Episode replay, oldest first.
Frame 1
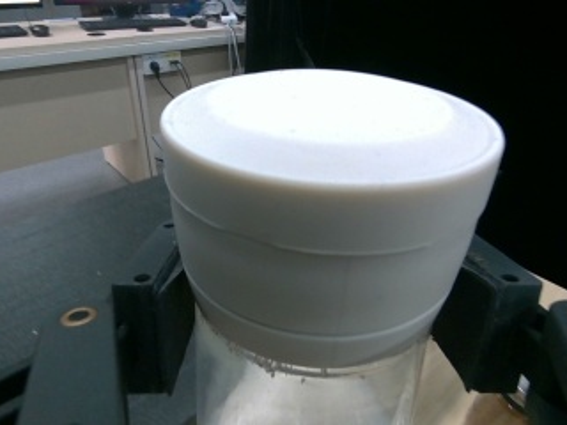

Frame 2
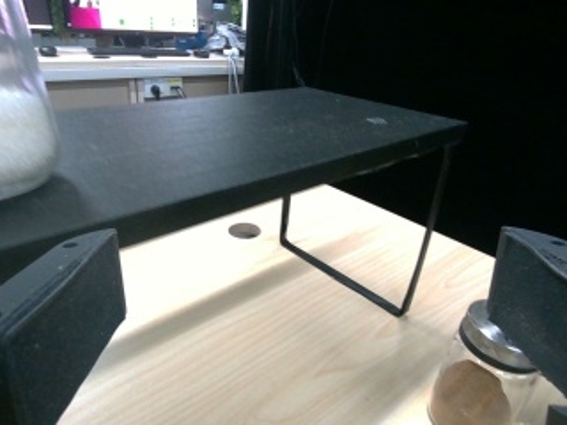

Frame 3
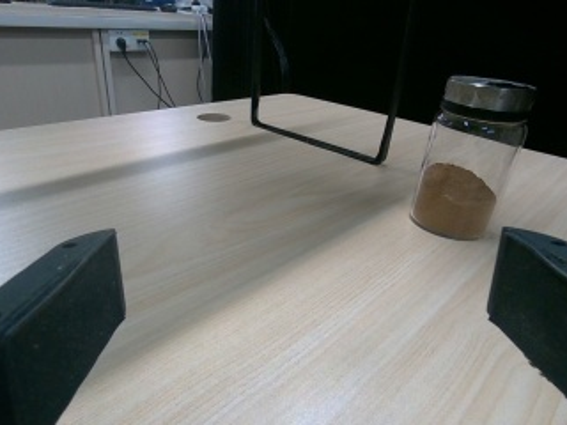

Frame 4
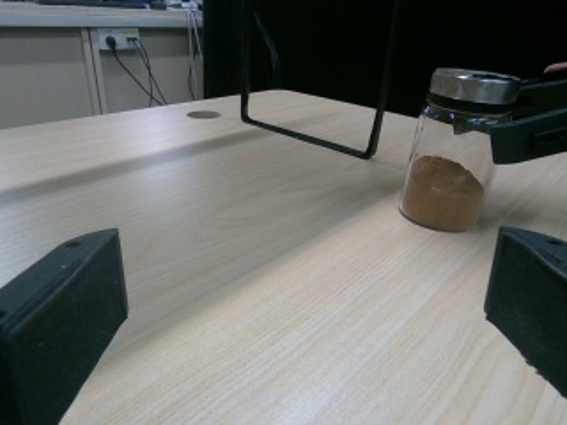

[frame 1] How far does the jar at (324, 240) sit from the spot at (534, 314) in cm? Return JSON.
{"result_cm": 4.9}
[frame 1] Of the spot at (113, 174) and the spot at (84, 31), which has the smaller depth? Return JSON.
{"result": "spot at (84, 31)"}
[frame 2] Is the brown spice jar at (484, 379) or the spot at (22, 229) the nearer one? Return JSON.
{"result": "spot at (22, 229)"}
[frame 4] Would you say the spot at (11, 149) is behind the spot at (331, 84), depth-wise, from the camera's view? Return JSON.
{"result": false}
